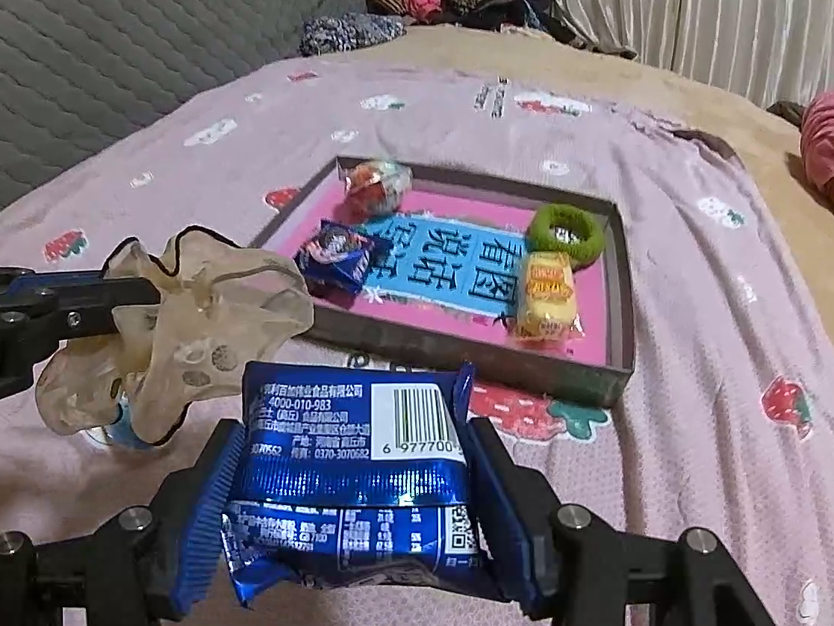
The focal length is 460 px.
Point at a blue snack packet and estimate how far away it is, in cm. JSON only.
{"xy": [337, 257], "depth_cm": 35.8}
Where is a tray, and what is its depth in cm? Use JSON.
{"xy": [458, 227], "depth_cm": 42.6}
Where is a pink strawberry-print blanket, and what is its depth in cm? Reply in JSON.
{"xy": [732, 432], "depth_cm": 22.5}
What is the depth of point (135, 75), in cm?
72.7
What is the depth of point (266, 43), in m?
1.044
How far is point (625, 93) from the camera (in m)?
0.841
